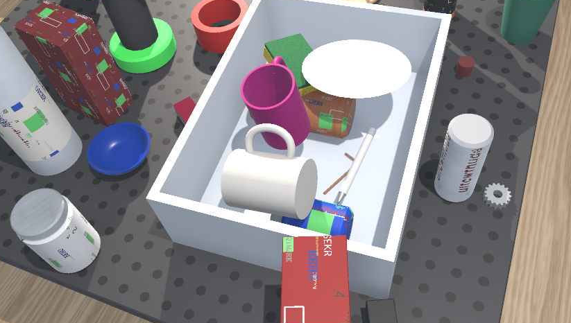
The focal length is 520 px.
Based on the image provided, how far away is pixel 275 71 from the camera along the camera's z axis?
2.232 feet

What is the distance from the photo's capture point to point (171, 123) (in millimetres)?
854

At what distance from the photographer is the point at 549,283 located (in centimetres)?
127.6

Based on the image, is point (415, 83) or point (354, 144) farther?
point (415, 83)

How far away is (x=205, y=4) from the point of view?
94.2cm

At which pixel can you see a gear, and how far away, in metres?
(494, 199), 0.706 metres

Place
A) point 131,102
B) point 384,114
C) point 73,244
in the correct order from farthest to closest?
point 131,102 > point 384,114 > point 73,244

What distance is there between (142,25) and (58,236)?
396 mm

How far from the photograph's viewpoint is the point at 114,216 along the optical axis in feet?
2.508

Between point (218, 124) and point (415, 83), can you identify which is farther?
point (415, 83)

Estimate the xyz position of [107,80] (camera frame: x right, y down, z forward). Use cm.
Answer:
(-27.6, -12.7, 81.8)

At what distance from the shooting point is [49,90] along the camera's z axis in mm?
926

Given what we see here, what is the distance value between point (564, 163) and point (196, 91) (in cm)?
109.7

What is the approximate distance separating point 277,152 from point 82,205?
300 mm

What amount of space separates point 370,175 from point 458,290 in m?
0.197

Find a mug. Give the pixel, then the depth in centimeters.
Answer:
(270, 178), 61.0 centimeters

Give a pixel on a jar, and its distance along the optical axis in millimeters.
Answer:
(55, 230), 639 millimeters

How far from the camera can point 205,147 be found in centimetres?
73.7

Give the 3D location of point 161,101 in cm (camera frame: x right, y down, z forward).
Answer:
(-20.9, -10.1, 88.4)

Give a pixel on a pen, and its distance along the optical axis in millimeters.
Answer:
(356, 164), 694 millimeters

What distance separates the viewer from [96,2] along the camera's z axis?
105.5 centimetres
